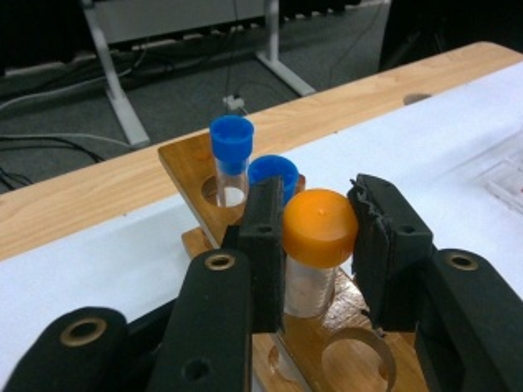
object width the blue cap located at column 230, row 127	0.6 inches
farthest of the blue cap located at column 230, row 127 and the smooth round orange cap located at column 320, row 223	the blue cap
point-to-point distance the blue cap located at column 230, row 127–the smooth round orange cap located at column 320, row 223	2.6 inches
